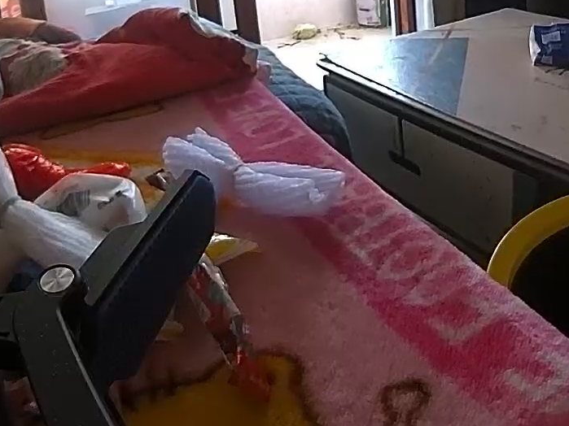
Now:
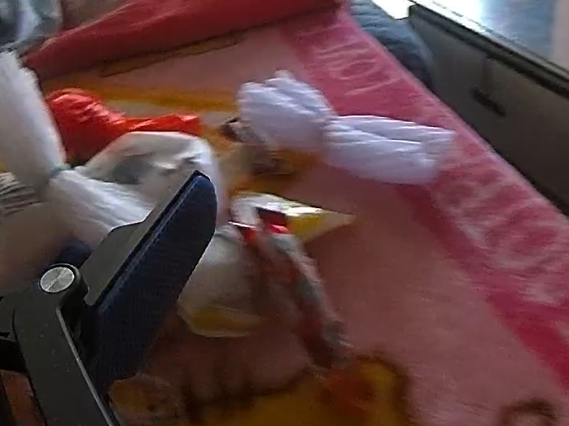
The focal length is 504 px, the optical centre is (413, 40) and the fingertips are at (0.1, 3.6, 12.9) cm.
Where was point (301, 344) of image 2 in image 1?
[215, 344]
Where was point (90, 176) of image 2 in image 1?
[40, 206]
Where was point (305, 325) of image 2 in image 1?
[217, 323]
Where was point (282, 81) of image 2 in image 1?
[200, 136]
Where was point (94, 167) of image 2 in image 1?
[42, 202]
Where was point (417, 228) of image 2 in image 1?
[313, 252]
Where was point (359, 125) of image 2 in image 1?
[264, 169]
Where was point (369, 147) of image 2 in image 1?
[271, 186]
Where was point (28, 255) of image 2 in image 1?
out of view
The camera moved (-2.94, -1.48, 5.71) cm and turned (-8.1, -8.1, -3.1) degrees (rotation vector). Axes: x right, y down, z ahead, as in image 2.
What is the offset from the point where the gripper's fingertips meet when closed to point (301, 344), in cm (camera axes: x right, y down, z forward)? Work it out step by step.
In image 1: (215, 344)
Lens distortion: too large to triangulate
Depth by eye: about 18.1 cm
Right of the camera: about -4.7 cm
Down from the camera: about 12.9 cm
From the fingertips = (right, down, depth) - fingertips = (-4.7, 12.9, 18.1) - (0.1, 3.6, 12.9) = (-4.8, 9.3, 5.2) cm
Would closing now pinch that exact spot? no
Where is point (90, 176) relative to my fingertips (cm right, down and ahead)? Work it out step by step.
In image 1: (40, 206)
Lens distortion: too large to triangulate
Depth by eye: about 22.2 cm
Right of the camera: about -17.3 cm
Down from the camera: about 7.3 cm
From the fingertips = (right, down, depth) - fingertips = (-17.3, 7.3, 22.2) - (0.1, 3.6, 12.9) = (-17.4, 3.7, 9.3) cm
Would closing now pinch that exact spot? no
